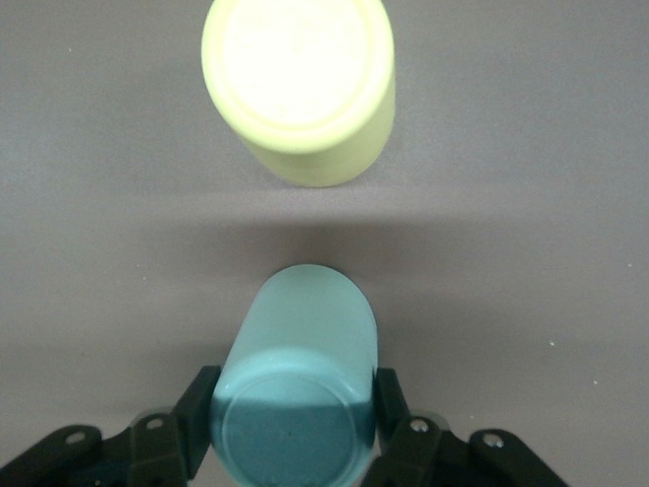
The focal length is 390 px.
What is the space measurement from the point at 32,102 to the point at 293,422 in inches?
7.99

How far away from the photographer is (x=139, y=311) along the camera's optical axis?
21.1 centimetres

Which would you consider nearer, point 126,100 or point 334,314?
point 334,314

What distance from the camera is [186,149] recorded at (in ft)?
0.649

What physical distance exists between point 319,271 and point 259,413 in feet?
0.277

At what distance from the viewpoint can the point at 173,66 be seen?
193 mm

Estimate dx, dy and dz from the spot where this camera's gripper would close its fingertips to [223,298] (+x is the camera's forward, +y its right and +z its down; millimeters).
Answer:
(44, -44, -31)

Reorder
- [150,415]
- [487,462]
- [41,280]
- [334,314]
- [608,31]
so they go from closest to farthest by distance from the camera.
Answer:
1. [487,462]
2. [150,415]
3. [334,314]
4. [608,31]
5. [41,280]

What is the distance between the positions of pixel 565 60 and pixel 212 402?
213mm

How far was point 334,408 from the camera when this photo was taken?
12.3cm

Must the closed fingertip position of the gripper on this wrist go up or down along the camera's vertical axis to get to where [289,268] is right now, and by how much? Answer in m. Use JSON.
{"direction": "up", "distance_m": 0.048}

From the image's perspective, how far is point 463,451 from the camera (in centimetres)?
10.8

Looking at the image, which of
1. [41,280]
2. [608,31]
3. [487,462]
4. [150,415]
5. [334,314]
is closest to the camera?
[487,462]

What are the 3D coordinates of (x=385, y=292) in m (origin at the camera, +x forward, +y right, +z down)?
(0.204, 0.030, 0.025)

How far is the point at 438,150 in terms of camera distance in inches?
7.60

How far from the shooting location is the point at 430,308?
204mm

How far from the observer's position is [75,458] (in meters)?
0.099

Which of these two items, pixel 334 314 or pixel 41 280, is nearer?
pixel 334 314

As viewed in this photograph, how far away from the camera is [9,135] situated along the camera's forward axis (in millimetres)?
200

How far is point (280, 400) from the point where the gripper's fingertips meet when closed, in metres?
0.042

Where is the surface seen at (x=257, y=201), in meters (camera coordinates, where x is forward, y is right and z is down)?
(0.200, -0.036, -0.022)

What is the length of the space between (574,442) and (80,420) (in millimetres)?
275

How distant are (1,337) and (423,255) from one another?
0.235m

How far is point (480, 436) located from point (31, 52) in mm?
256

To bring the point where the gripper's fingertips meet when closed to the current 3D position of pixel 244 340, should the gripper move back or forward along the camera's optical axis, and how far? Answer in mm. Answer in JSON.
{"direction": "back", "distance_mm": 20}

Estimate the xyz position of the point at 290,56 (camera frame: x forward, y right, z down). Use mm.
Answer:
(110, -10, -53)

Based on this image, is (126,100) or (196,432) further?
(126,100)
